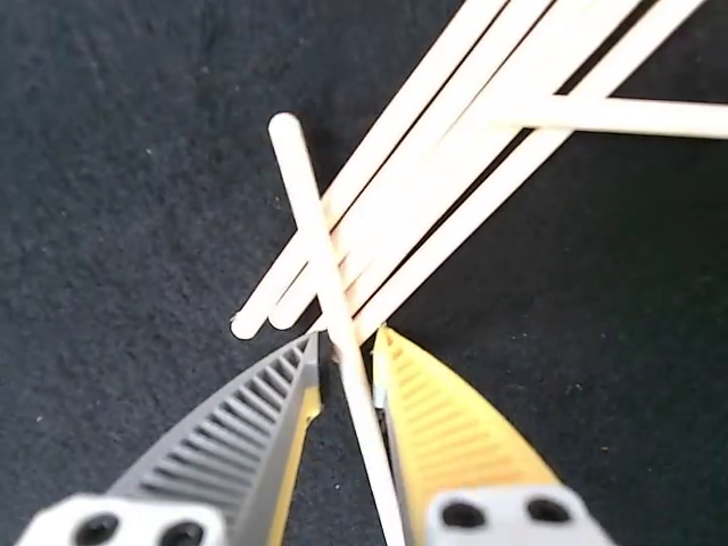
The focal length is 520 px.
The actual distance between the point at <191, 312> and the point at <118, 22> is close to 53 millimeters.
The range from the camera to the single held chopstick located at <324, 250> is 95 millimeters.
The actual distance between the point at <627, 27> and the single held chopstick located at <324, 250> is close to 62 millimeters.
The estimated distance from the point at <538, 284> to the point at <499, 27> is 47 millimeters.
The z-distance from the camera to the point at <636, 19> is 83 millimeters.
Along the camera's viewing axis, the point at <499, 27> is 84 millimeters out.
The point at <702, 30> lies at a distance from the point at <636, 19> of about 11 millimeters.
